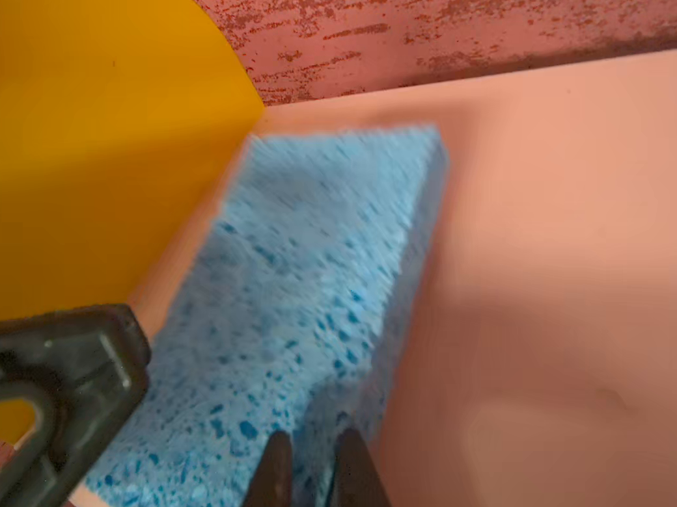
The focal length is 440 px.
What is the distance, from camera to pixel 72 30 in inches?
6.56

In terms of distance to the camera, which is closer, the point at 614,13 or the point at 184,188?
the point at 184,188

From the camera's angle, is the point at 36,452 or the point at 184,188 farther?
the point at 184,188

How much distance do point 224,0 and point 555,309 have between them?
0.400 m

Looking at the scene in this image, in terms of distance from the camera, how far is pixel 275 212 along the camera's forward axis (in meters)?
0.151

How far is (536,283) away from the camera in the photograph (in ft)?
0.416

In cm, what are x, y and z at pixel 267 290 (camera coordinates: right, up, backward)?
(-2.2, -1.0, -13.5)

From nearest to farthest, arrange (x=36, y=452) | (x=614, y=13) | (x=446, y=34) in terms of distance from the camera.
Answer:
(x=36, y=452), (x=614, y=13), (x=446, y=34)

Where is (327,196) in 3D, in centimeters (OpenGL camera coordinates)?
(-0.4, 1.9, -14.8)

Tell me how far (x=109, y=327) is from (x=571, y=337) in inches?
4.09

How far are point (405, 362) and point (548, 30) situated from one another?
27.1cm

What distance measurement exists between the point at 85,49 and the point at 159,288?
102 mm

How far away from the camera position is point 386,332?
0.118 metres

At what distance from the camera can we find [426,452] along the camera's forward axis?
0.370 ft

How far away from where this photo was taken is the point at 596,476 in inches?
3.82

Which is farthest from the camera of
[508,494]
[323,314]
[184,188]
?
[184,188]

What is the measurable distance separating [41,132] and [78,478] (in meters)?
0.148

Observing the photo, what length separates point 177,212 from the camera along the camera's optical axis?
220 mm

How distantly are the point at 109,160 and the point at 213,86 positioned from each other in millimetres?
73

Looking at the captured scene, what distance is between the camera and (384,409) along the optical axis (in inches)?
4.48

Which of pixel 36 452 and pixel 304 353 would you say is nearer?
pixel 36 452

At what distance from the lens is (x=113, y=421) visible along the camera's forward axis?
0.216ft

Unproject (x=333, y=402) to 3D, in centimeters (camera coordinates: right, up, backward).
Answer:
(-0.2, -3.2, -10.8)
